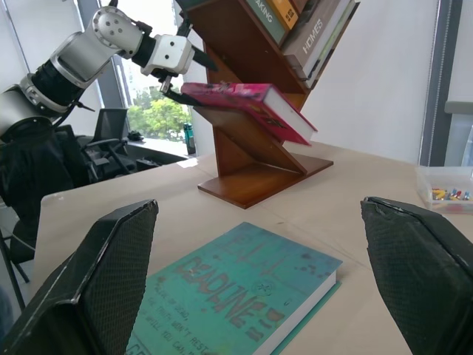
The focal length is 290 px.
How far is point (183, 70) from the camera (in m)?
0.41
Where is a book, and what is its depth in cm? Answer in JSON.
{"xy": [247, 110], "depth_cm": 48.0}
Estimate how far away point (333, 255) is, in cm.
36.9
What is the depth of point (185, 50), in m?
0.40
